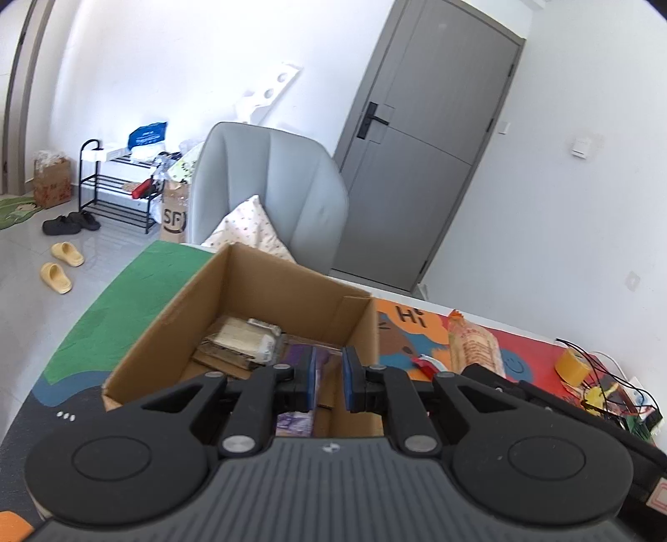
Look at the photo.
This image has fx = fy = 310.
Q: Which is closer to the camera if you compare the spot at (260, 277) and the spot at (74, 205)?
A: the spot at (260, 277)
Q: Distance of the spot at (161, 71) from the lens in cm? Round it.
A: 136 centimeters
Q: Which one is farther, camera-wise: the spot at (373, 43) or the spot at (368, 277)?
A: the spot at (368, 277)
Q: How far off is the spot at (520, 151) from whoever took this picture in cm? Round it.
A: 131 centimeters
